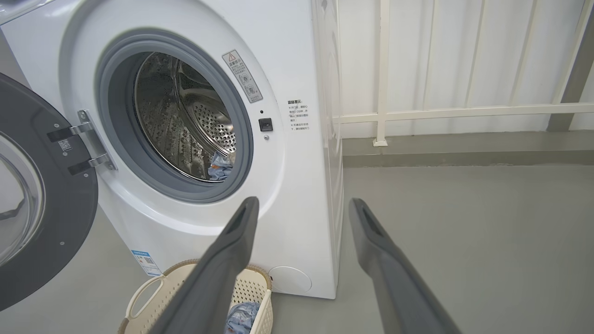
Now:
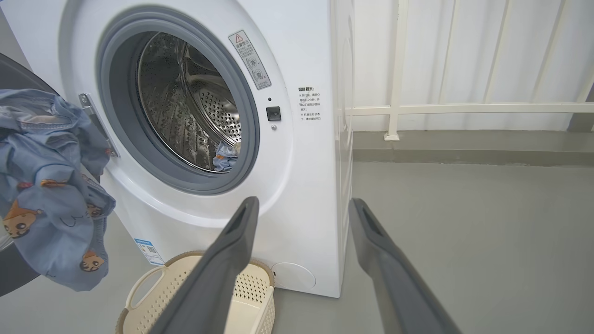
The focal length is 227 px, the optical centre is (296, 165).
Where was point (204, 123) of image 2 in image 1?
[198, 135]
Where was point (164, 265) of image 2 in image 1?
[162, 275]
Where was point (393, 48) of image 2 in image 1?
[377, 58]
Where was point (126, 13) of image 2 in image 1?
[124, 35]
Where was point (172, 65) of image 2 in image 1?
[166, 80]
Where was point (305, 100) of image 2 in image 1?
[294, 112]
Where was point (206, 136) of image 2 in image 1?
[200, 147]
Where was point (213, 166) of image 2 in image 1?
[208, 176]
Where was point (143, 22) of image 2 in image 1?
[141, 43]
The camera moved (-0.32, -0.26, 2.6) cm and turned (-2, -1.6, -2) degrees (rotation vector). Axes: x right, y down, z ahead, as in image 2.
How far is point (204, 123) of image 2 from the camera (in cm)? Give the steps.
In image 1: (198, 135)
Lens distortion: small
Corrected for the turn = (198, 135) rotated by (2, 1.6, 2) degrees = (206, 124)
Parallax in x = 206 - 204 = 2 px, too small to triangulate
Estimated depth ≈ 74.3 cm
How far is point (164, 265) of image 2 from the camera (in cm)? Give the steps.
In image 1: (162, 275)
Lens distortion: small
Corrected for the turn = (162, 275) rotated by (2, 1.6, 2) degrees = (169, 259)
Parallax in y = 259 - 265 = -6 px, too small to triangulate
Estimated depth ≈ 53.2 cm
